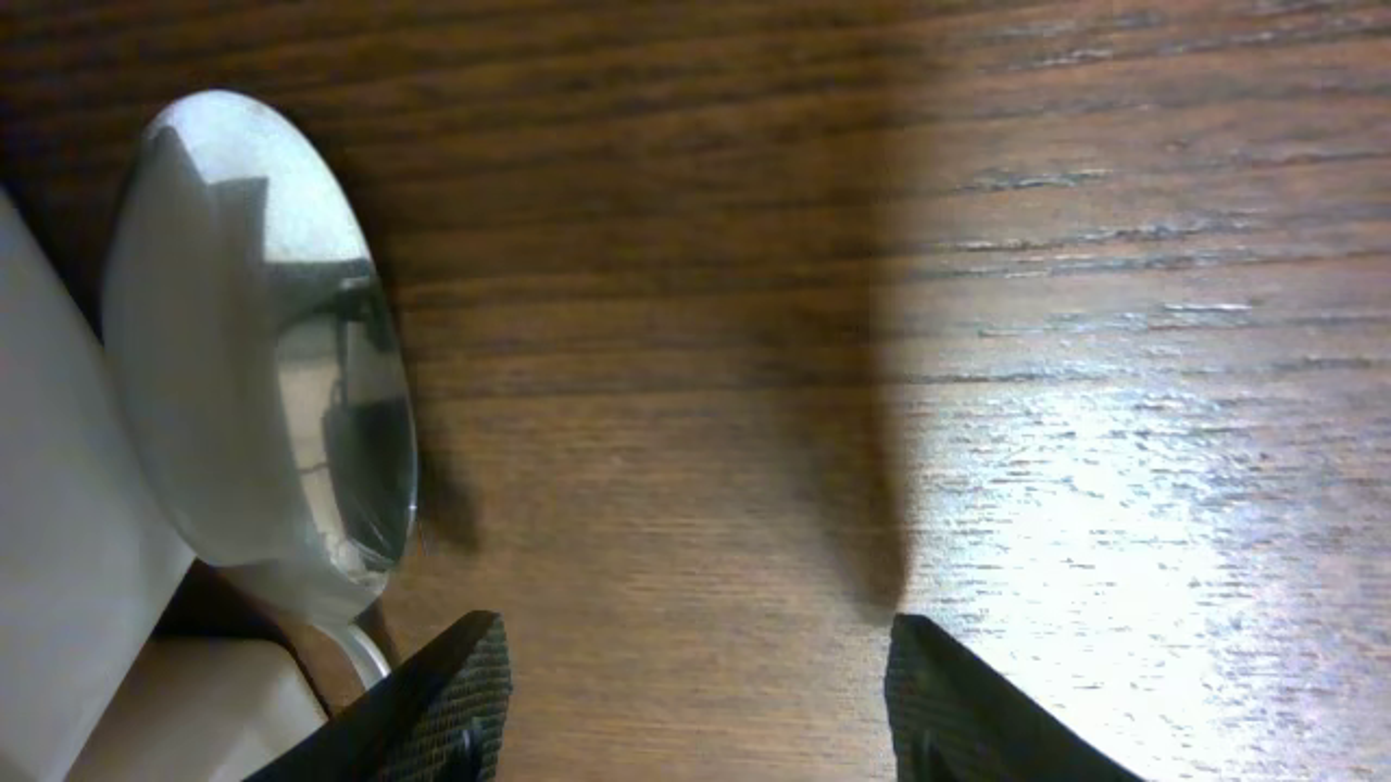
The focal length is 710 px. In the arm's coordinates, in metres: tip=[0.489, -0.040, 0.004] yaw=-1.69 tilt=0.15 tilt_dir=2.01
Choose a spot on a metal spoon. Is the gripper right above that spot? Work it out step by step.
Metal spoon: pixel (253, 350)
Going straight down, the gripper lands at: (697, 594)
Gap right in the image ≈ -0.051 m
Gap up in the image ≈ 0.041 m
Image right, in the arm's axes = (cos(yaw), sin(yaw)) = (cos(-1.69), sin(-1.69)) = (-0.119, -0.993)
Image up, in the arm's axes = (-sin(yaw), cos(yaw)) = (0.993, -0.119)
Move = gap right × image right + gap up × image up = -0.051 × (-0.119, -0.993) + 0.041 × (0.993, -0.119) = (0.047, 0.046) m
Goal = tip + move = (0.489, -0.040) + (0.047, 0.046) = (0.536, 0.006) m
Length of the move = √(0.047² + 0.046²) = 0.066 m
Lined up (within 0.02 m)? 0.066 ≥ 0.02, so no
